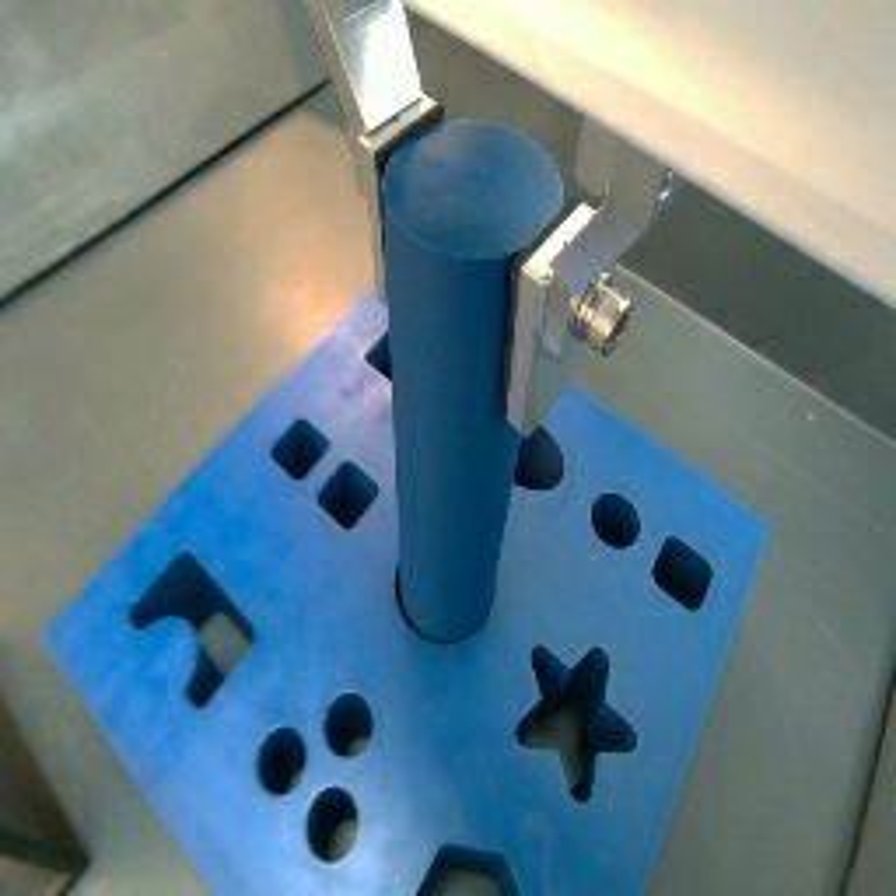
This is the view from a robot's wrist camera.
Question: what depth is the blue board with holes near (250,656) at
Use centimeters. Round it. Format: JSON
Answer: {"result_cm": 22}

